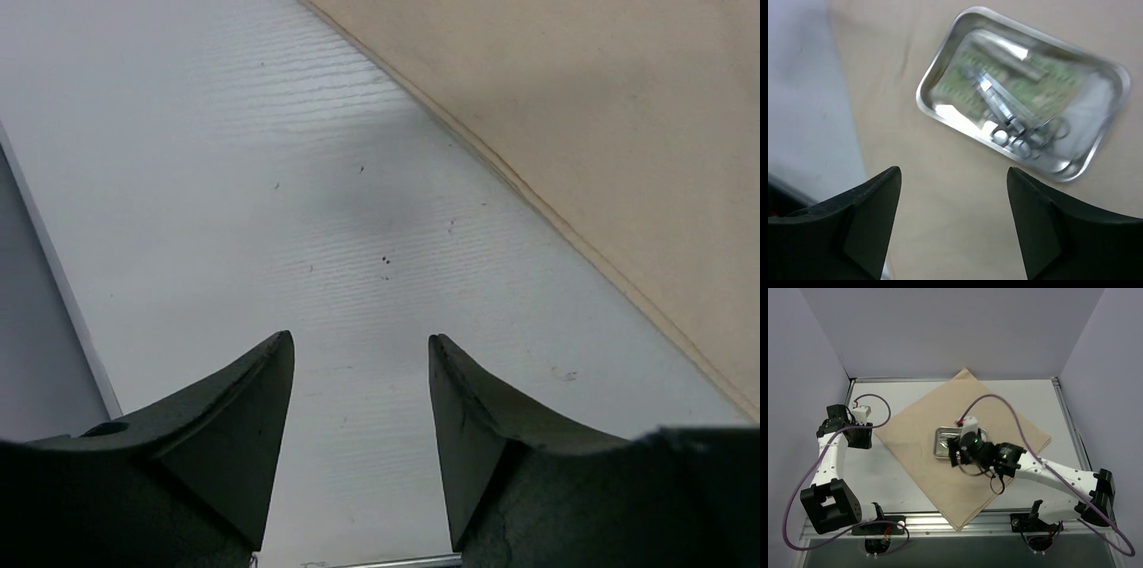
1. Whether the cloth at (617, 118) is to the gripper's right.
yes
